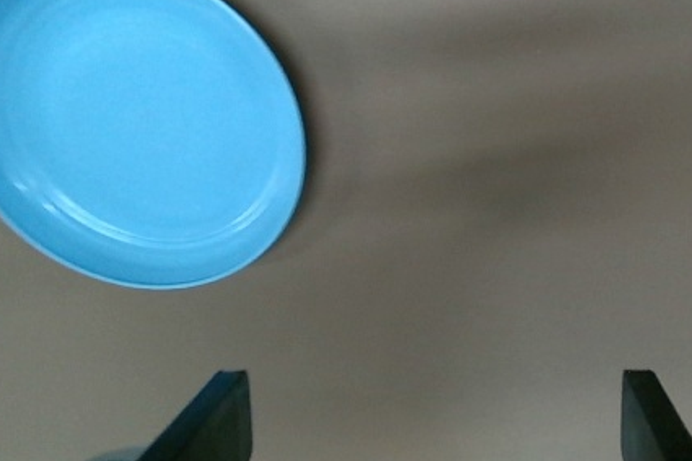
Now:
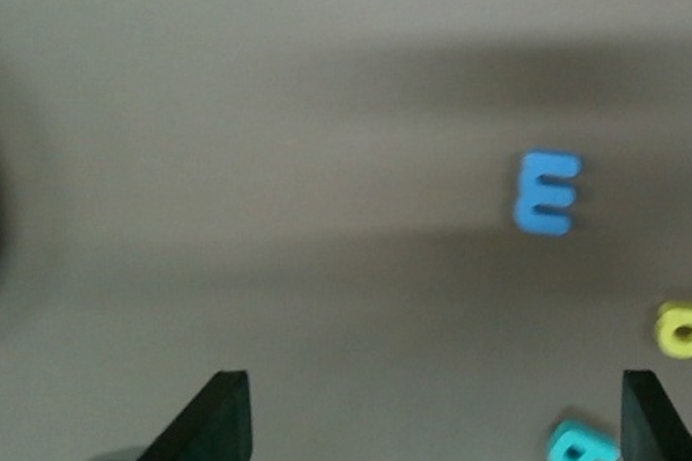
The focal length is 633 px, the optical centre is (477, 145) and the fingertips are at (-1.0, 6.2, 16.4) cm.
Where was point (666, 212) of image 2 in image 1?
out of view
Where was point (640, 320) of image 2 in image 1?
out of view
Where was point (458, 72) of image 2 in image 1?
out of view
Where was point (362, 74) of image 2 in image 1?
[580, 3]
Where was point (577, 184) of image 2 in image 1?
out of view
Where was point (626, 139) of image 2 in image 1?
out of view
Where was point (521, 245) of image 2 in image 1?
out of view
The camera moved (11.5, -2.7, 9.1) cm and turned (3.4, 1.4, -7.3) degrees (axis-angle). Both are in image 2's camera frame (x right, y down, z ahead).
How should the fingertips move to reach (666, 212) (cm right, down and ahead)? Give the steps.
Match in image 1: out of view, so can't triangulate
Estimated depth ≈ 28.2 cm
Right of the camera = (x − centre x) × depth / focal length = (666 − 477) × 28.2 / 633 = 8.4 cm
Down from the camera = (y − centre y) × depth / focal length = (212 − 145) × 28.2 / 633 = 3.0 cm
Offset = (right, down, depth) − fingertips = (8.4, 3.0, 28.2) − (-1.0, 6.2, 16.4) = (9.4, -3.2, 11.8) cm
If I closed now, would that point be between the fingertips? no
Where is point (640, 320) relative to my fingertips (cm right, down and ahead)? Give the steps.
Match in image 1: out of view, so can't triangulate
Estimated depth ≈ 29.7 cm
Right of the camera = (x − centre x) × depth / focal length = (640 − 477) × 29.7 / 633 = 7.6 cm
Down from the camera = (y − centre y) × depth / focal length = (320 − 145) × 29.7 / 633 = 8.2 cm
Offset = (right, down, depth) − fingertips = (7.6, 8.2, 29.7) − (-1.0, 6.2, 16.4) = (8.6, 2.0, 13.3) cm
If I closed now, would that point be between the fingertips? no
